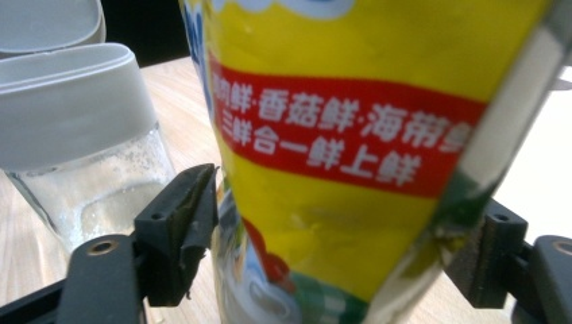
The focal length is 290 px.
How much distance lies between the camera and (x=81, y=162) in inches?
5.40

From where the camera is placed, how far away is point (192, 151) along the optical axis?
0.874 feet

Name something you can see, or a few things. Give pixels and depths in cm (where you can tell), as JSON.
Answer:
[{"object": "jar", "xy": [87, 155], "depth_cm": 13.6}, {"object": "pouch", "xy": [351, 135]}]

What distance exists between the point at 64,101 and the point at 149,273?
9.6 centimetres

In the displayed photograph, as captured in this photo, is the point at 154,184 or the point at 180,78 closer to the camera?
the point at 154,184

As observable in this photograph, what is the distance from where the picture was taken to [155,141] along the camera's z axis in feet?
0.527

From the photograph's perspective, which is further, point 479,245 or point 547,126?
point 547,126

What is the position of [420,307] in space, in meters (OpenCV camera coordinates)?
(0.060, 0.064, 0.129)

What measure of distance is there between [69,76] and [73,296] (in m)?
0.105

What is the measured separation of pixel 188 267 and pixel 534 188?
210 mm

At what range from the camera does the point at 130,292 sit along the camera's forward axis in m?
0.051

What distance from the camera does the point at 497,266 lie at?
2.66 inches

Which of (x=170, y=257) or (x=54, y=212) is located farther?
(x=54, y=212)

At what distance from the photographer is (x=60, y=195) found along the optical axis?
5.74 inches

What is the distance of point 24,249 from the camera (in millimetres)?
186

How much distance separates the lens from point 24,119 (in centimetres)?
11.8

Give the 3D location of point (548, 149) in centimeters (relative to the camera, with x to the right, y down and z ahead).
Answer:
(19.2, -0.9, 21.2)

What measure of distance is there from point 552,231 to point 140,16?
2.345ft
